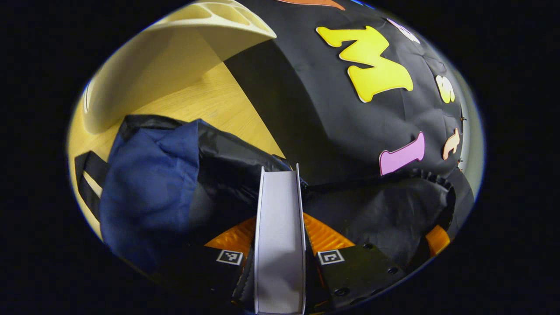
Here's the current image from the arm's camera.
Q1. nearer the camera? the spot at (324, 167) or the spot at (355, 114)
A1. The spot at (355, 114) is closer to the camera.

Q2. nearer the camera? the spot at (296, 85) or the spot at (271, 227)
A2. The spot at (271, 227) is closer to the camera.

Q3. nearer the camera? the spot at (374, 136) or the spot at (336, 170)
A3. The spot at (374, 136) is closer to the camera.

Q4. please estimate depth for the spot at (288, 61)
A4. I'd say 31.6 centimetres.

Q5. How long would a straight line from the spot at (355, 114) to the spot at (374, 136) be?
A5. 11.8 centimetres or so.

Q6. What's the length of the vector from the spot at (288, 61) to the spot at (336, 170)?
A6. That's roughly 48.2 centimetres.

